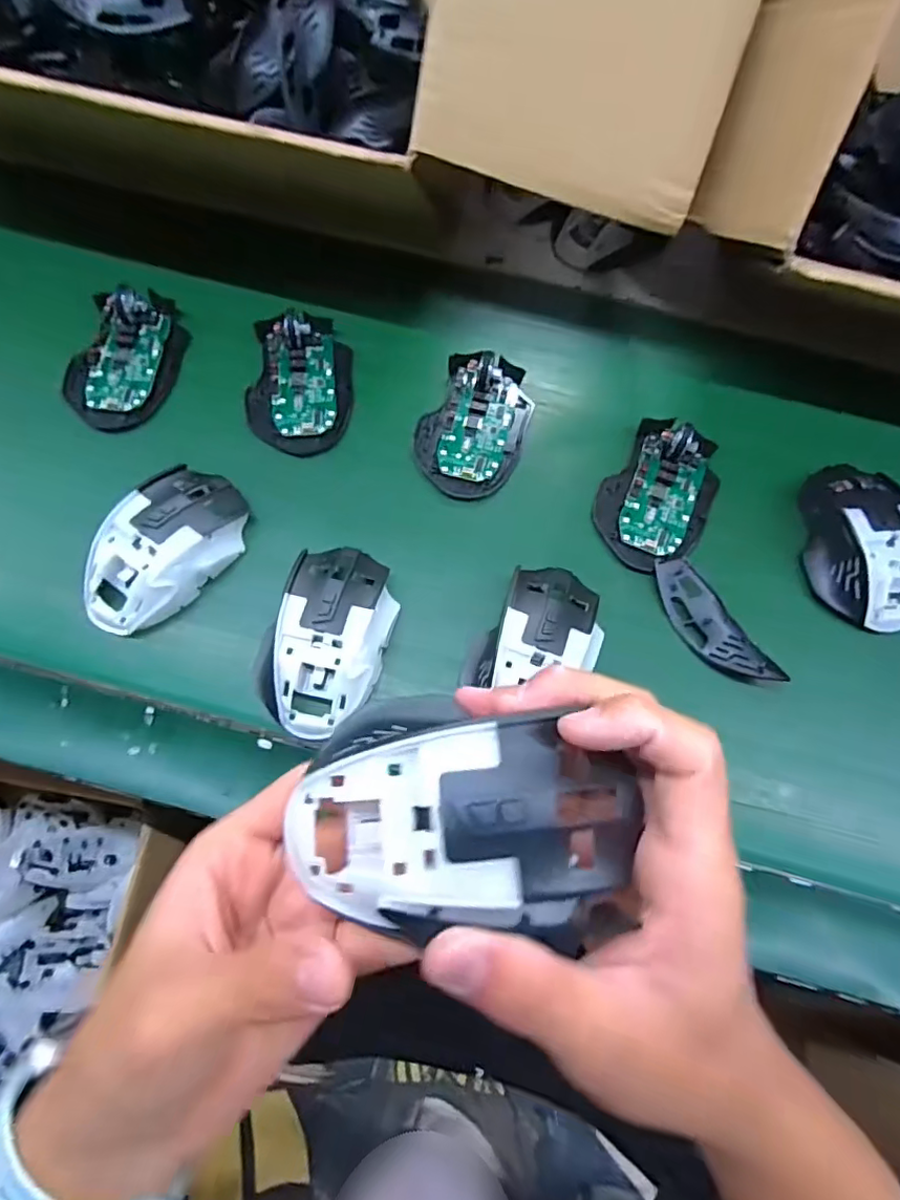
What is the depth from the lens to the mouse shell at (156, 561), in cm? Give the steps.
Opposite edges: (88, 620), (233, 484)
Real span parallel to the image plane ≈ 12.4 cm
Span in the image = √((233 - 88)² + (620 - 484)²) = 199 px
Focal length ≈ 580 px
Distance from the camera = focal length × real span / span in the image = 580 × 12.4 / 199 = 36.1 cm
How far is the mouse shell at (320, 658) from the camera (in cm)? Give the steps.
Opposite edges: (358, 549), (298, 740)
Real span parallel to the image plane ≈ 12.0 cm
Span in the image = √((358 - 298)² + (740 - 549)²) = 200 px
Distance from the camera = focal length × real span / span in the image = 580 × 12.0 / 200 = 34.8 cm
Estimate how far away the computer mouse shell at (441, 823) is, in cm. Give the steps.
Opposite edges: (284, 823), (642, 823)
Real span parallel to the image plane ≈ 11.3 cm
Span in the image = 642 - 284 = 358 px
Distance from the camera = focal length × real span / span in the image = 580 × 11.3 / 358 = 18.3 cm
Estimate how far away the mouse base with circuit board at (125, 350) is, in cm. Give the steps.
Opposite edges: (154, 292), (99, 432)
Real span parallel to the image plane ≈ 11.0 cm
Span in the image = √((154 - 99)² + (432 - 292)²) = 150 px
Distance from the camera = focal length × real span / span in the image = 580 × 11.0 / 150 = 42.5 cm
